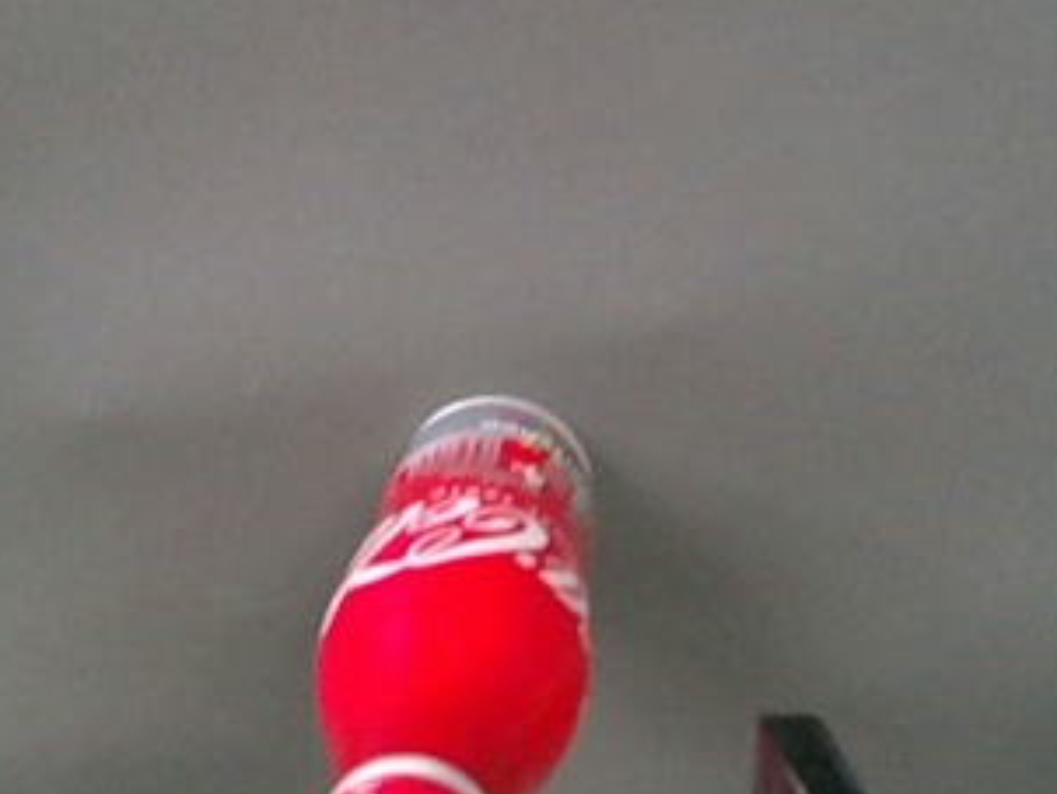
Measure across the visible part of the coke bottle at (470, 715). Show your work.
Actual size ≈ 4.7 cm
Edge pixels: (317, 653), (563, 753)
Apparent size = √((563 − 317)² + (753 − 653)²) = 266 px
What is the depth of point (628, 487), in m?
0.359
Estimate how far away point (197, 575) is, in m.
0.374
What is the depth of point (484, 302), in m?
0.354
